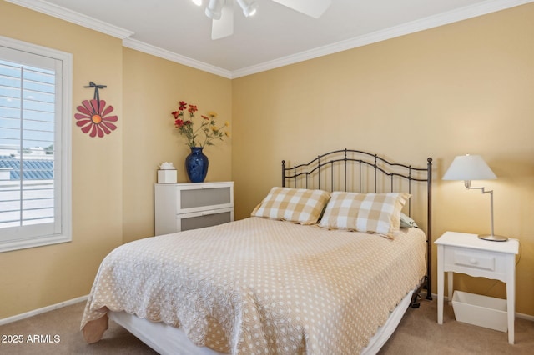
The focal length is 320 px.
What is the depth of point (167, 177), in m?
3.48
